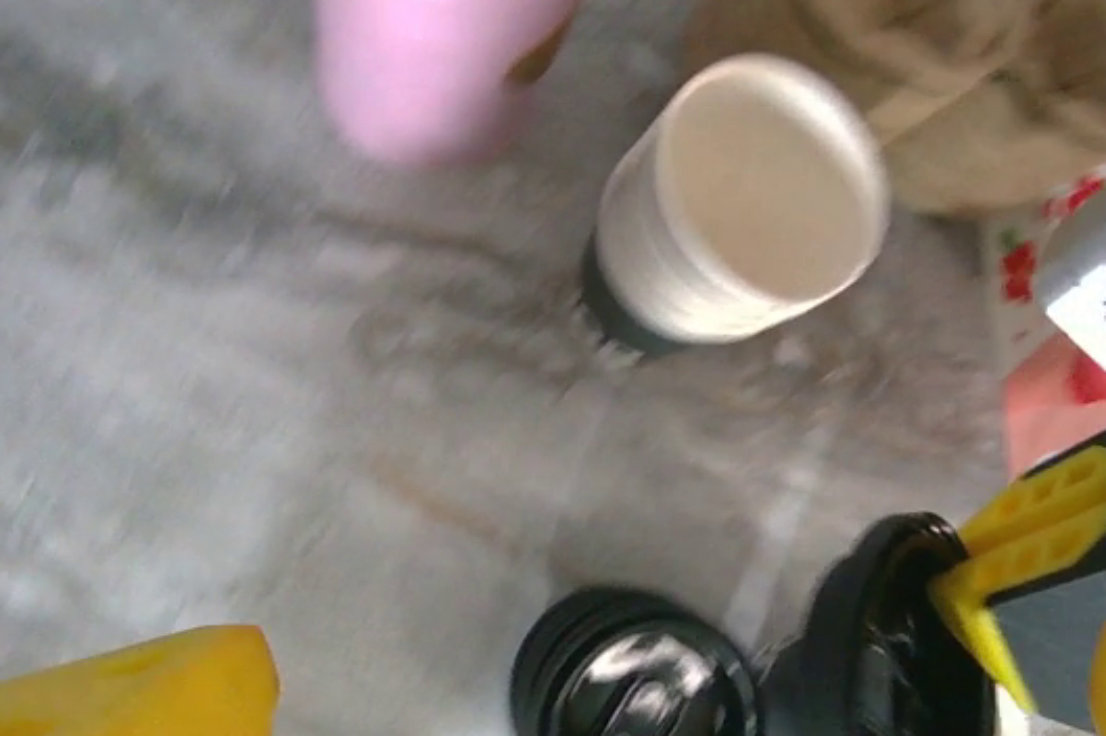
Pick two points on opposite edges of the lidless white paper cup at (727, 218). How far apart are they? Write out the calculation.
Physical span ~ 7.9 cm
Edges: (663, 112), (787, 318)
Span in the image = sqrt((787 - 663)**2 + (318 - 112)**2) = 240 px
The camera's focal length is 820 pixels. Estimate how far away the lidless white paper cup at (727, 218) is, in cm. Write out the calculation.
Depth = focal length * physical span / span in the image = 820 * 7.9 / 240 = 27.0 cm
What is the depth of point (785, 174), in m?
0.289
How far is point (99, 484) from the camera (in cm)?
32.4
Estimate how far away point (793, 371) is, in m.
0.449
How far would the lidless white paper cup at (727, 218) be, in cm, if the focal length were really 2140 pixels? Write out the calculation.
Depth = focal length * physical span / span in the image = 2140 * 7.9 / 240 = 70.4 cm
